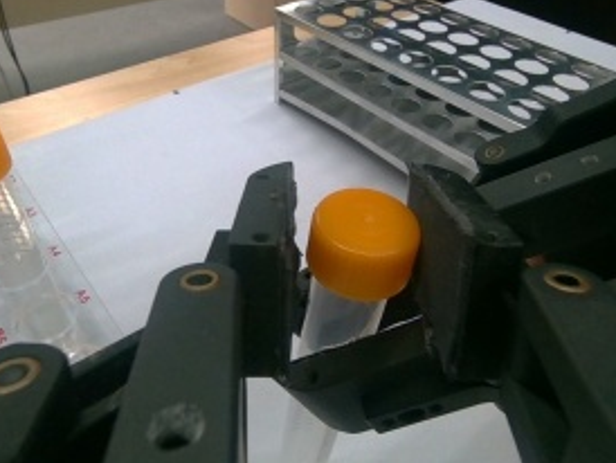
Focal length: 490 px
If you measured from the camera, would the metal rack or the orange cap be closer? Return JSON.
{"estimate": "orange cap"}

Does the orange cap fit in 0.008 m of space side to side? Return JSON.
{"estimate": false}

